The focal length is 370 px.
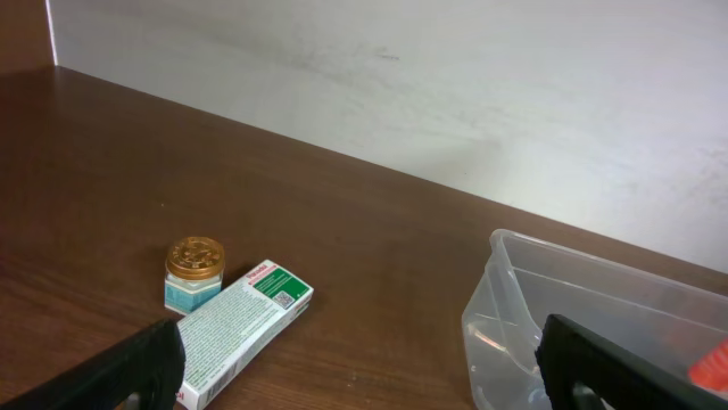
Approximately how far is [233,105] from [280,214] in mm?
291

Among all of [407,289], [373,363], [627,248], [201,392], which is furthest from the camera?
[627,248]

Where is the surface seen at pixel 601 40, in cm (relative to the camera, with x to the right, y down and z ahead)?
(33.5, -23.5, 51.9)

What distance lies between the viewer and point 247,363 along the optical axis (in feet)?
0.820

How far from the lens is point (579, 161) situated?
0.602 meters

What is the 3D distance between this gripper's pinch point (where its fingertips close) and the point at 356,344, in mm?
224

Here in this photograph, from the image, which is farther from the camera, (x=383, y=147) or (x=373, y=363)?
(x=383, y=147)

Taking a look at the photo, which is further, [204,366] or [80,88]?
[80,88]

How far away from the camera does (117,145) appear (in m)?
0.459

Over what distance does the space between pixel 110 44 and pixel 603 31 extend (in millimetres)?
756

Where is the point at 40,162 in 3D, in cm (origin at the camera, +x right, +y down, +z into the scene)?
(-34.6, -4.7, 38.9)

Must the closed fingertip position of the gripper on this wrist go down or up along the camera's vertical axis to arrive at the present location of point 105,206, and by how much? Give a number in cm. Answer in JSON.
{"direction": "up", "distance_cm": 3.3}

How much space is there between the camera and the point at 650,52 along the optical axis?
0.520m

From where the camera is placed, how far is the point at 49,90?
533 millimetres

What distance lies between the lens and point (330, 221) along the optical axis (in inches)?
17.66

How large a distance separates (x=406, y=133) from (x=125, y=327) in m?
0.474

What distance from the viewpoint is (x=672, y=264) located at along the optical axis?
2.084 ft

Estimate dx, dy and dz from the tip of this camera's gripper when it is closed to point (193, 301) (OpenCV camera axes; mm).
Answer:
(-123, 35, 170)

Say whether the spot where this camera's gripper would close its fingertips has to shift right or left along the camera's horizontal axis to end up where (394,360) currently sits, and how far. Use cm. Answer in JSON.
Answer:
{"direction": "right", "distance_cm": 2.4}

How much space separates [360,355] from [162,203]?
0.261 meters

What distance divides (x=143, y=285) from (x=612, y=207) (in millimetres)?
697

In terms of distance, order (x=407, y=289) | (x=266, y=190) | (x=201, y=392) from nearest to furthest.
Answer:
(x=201, y=392) < (x=407, y=289) < (x=266, y=190)

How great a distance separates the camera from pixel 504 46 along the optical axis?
53.7 cm

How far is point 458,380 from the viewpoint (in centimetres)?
30.1

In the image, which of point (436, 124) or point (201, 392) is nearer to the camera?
point (201, 392)

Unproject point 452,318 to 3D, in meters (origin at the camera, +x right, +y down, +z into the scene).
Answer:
(0.085, 0.110, 0.363)

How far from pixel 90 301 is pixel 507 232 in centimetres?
33.8
